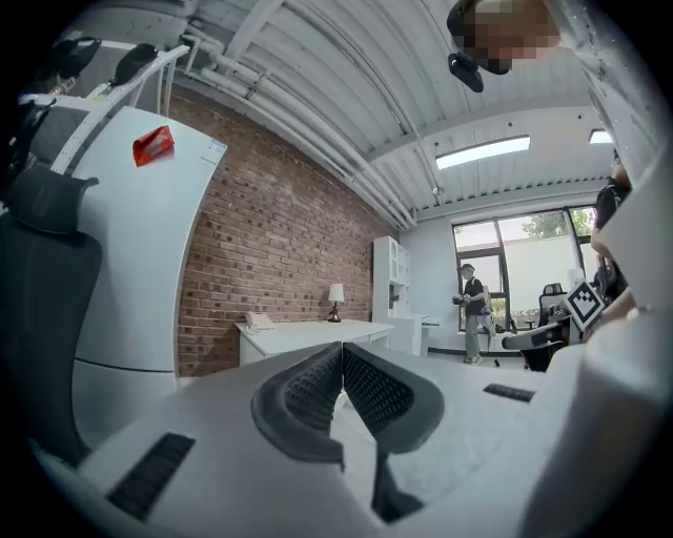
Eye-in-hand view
Q1. What's the camera's distance to the surface at <301, 128> (inches)? Tell me briefly.
A1. Depth: 47.1 inches.

Q2. What's the 3D distance the surface at <270, 223> to the surface at <454, 257> (inches)? Tell me briefly.
A2. Just about 122.2 inches.

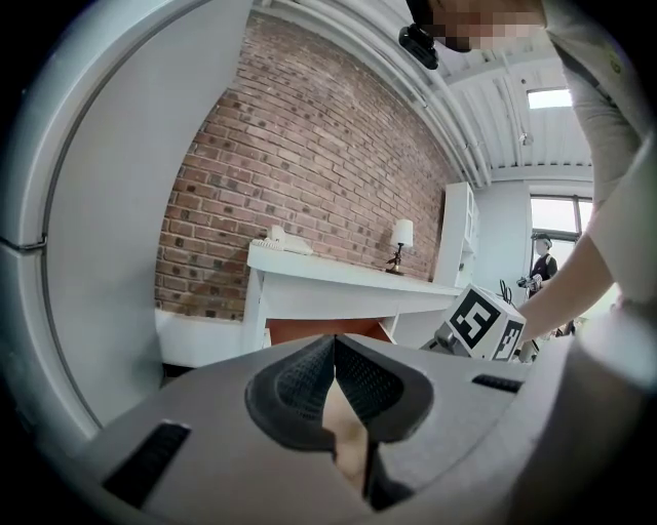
Q3. What's the camera's distance to the surface at <403, 186> (inches)? Tell me briefly.
A3. Depth: 44.6 inches.

Q4. What's the 3D distance the surface at <253, 171> to the surface at <403, 186> (inches)? Tell me briefly.
A4. Just about 43.7 inches.

